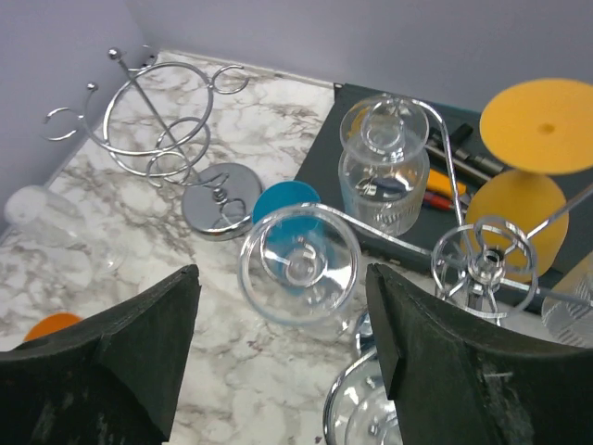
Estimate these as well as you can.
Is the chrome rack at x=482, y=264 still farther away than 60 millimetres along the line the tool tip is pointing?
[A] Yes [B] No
[B]

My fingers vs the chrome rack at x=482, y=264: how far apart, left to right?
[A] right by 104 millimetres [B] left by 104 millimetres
[A]

